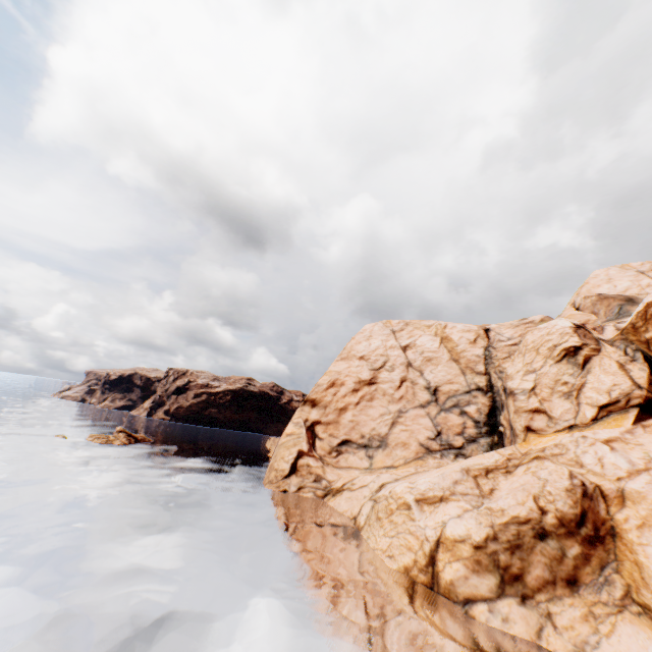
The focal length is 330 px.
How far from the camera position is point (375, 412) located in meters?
48.7

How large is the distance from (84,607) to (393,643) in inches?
537

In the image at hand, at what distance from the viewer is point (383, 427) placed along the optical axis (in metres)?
46.6

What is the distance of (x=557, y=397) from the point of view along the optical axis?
3145 cm

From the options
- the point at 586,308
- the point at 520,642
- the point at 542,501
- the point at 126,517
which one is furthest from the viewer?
the point at 586,308

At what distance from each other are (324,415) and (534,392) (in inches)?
1099

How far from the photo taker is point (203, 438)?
6912 cm

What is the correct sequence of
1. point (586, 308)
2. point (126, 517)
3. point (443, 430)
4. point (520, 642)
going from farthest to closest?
point (586, 308)
point (443, 430)
point (126, 517)
point (520, 642)

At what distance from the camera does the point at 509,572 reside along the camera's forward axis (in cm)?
1878

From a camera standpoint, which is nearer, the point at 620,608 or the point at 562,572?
the point at 620,608

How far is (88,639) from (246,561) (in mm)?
8968

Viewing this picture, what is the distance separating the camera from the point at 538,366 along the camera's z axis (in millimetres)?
34656

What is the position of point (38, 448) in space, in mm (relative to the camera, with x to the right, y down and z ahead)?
(-35175, 15004, 39844)

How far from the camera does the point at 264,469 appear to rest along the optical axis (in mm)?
47531

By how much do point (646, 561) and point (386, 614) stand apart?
47.0 ft

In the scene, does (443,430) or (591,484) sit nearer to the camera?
(591,484)

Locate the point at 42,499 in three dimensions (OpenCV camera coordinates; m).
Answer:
(-21.47, 13.15, 24.67)

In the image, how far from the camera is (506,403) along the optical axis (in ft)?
122

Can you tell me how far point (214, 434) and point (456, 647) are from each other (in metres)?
72.4

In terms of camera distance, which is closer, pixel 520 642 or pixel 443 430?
pixel 520 642

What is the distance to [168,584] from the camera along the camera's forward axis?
54.2 feet

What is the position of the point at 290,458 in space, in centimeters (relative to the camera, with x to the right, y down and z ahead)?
(-432, 1633, 4003)

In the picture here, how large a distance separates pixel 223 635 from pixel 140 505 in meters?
16.9
